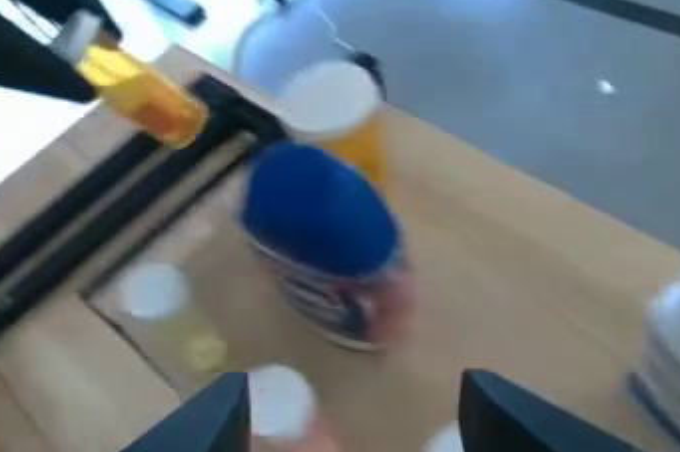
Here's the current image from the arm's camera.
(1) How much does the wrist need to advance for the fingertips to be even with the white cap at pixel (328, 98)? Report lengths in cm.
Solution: Approximately 20.8 cm.
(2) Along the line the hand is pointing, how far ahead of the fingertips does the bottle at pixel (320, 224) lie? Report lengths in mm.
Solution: Approximately 125 mm.
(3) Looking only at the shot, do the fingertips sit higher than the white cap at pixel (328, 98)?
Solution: No.
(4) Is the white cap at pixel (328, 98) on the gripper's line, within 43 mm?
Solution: Yes.
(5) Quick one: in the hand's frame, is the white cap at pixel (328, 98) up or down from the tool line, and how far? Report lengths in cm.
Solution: Up 3.2 cm.
